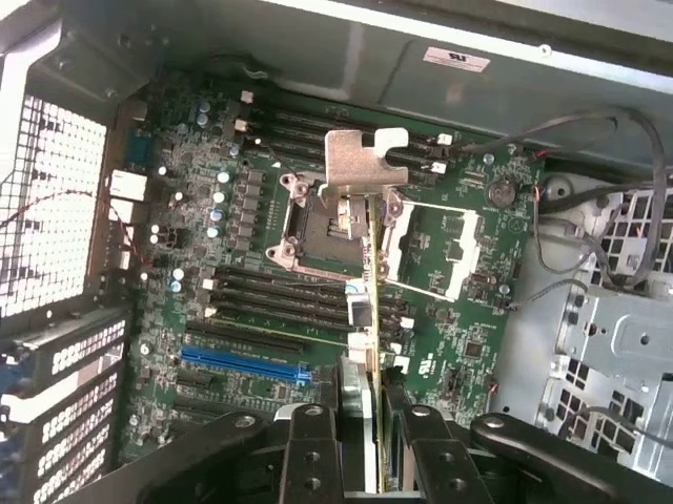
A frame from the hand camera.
Euclidean distance the motherboard seen at <242, 264> to the cpu socket seen at <321, 227>: 0.066 meters
distance from camera to the motherboard seen at <242, 264>: 0.314 meters
the cpu socket seen at <321, 227> depth: 0.311 meters
pixel <665, 274> range from camera: 0.261 meters
depth margin pixel <426, 372> over pixel <577, 356>: 0.077 meters
viewer distance to pixel <492, 282>: 0.311 meters
nearest to cam (pixel <516, 112>|pixel <75, 69>): pixel <75, 69>
pixel <120, 173> observed depth: 0.278 meters
